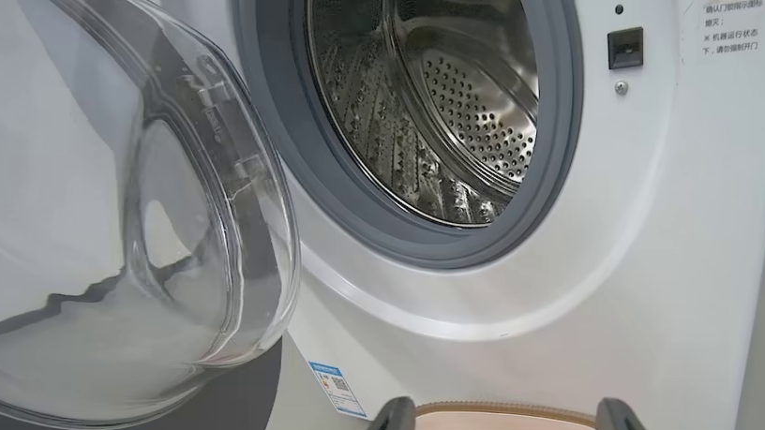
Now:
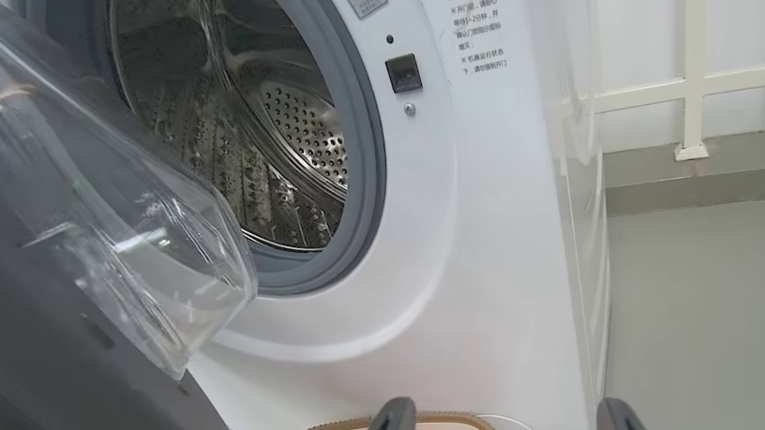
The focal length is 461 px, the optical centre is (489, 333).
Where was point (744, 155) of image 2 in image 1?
out of view
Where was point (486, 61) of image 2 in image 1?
[733, 41]
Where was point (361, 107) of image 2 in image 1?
[566, 81]
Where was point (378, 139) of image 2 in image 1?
[575, 116]
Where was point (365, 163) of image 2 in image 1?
[555, 140]
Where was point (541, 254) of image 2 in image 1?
[735, 263]
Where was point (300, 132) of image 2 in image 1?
[453, 104]
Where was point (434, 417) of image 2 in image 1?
[557, 414]
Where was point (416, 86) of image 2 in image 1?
[636, 63]
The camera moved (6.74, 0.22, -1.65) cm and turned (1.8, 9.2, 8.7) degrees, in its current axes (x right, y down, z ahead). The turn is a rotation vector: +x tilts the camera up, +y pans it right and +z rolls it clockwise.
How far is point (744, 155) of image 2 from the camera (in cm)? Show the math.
Same point in image 1: out of view, so can't triangulate
Depth ≈ 93.8 cm
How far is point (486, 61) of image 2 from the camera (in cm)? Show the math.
Same point in image 1: (733, 41)
Lens distortion: small
With the camera's turn undone = (733, 41) rotated by (-1.8, -9.2, -8.7) degrees = (601, 52)
Disparity in x = 601 − 486 = 115 px
Pixels from centre = 601 − 489 = 112 px
Depth = (focal length × move right − pixels from centre × move ahead) / disparity = (461 × 6.74 − 112 × (-1.65)) / 115 = (3107.14 − (-184.8)) / 115 = 3291.94 / 115 = 28.6 cm
